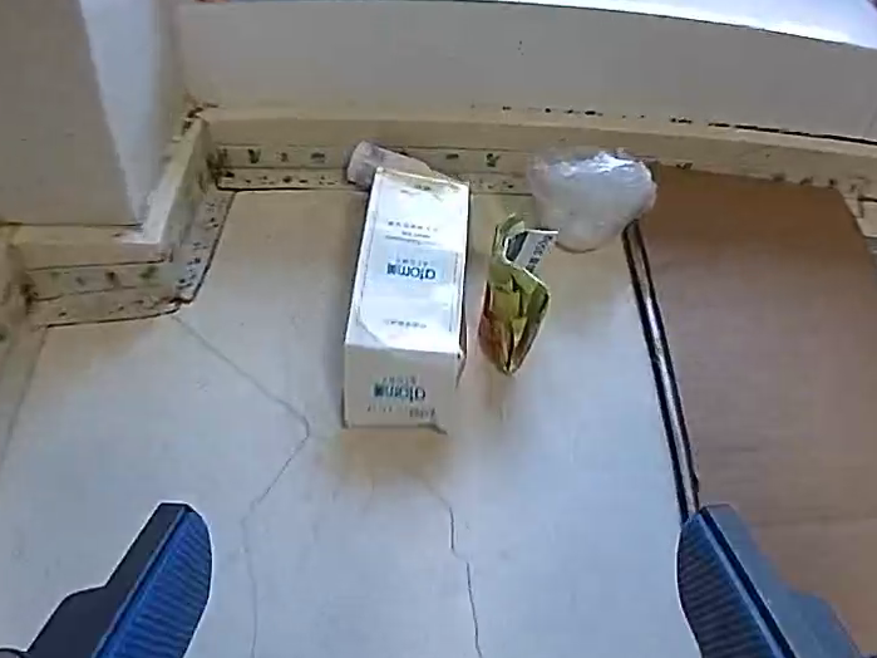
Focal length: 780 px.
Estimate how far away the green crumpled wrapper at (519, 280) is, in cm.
37.9
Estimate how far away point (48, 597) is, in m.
0.292
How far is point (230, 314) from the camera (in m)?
0.396
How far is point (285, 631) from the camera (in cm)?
29.4
